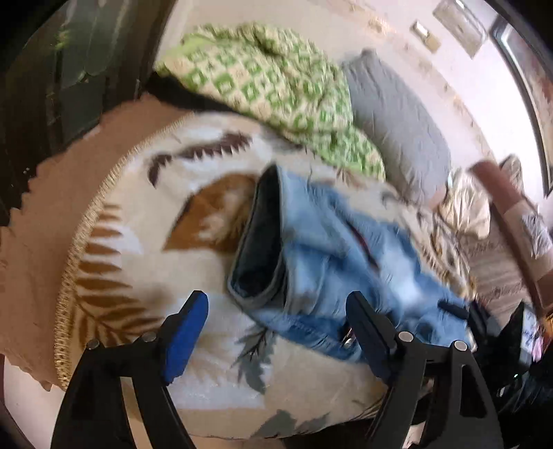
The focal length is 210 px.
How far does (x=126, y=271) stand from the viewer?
0.485ft

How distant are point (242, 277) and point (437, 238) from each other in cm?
76.0

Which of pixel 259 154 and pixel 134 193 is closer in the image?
pixel 134 193

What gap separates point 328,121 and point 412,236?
374 mm

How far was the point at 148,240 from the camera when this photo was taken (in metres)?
0.17

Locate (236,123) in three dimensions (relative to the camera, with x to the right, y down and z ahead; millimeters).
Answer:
(-80, -232, 382)

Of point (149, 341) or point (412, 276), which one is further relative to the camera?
point (412, 276)

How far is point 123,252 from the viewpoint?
154 mm

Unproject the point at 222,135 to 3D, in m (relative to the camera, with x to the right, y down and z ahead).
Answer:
(-0.095, -0.181, 0.338)

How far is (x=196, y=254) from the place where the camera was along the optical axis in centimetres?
19.0

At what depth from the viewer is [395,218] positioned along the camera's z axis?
0.50 m

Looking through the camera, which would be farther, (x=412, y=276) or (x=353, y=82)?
(x=353, y=82)

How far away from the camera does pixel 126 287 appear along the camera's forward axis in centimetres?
14.2

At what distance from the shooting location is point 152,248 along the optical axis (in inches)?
6.73

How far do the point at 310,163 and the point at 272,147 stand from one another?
8.7 centimetres

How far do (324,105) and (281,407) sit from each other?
543mm

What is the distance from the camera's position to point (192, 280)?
0.572 feet

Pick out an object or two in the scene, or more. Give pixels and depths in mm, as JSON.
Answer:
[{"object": "jeans", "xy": [331, 248], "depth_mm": 151}]
